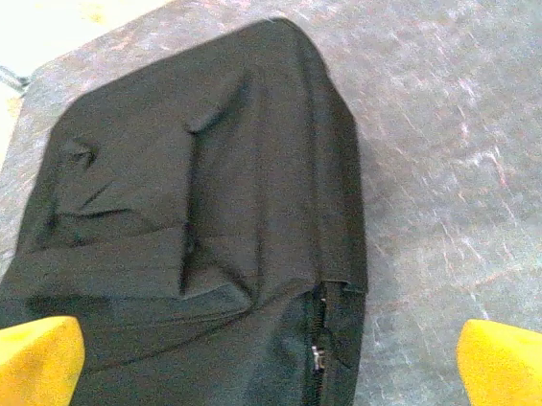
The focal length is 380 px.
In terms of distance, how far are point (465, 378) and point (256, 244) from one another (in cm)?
15.1

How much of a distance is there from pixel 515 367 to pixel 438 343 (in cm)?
21.9

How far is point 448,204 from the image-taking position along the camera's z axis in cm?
29.7

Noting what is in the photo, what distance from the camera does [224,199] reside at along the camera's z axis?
9.83 inches

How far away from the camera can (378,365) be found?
0.929ft

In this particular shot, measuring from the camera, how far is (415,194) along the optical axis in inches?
12.28

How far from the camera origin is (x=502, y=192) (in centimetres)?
28.2

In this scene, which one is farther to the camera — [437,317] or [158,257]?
[437,317]

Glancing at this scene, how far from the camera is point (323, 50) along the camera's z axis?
0.410 m

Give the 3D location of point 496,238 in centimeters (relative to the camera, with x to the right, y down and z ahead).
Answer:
(16.5, 2.6, 27.4)

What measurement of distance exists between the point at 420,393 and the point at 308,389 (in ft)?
0.340

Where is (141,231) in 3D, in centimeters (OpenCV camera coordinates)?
(-8.9, 1.9, 25.7)

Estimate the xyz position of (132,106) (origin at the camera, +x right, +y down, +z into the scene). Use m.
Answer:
(-0.124, -0.086, 0.332)

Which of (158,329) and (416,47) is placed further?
(416,47)

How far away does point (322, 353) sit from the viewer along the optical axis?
211 mm

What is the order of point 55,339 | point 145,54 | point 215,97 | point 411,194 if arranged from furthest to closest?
point 145,54
point 411,194
point 215,97
point 55,339

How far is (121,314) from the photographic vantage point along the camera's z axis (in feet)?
0.801

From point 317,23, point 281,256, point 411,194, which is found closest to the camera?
point 281,256

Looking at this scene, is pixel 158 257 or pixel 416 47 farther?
pixel 416 47

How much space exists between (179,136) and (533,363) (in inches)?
9.79

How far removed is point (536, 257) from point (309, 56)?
0.214 meters

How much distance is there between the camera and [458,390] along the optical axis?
25.5 cm

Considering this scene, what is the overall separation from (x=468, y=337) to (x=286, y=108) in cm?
20.0
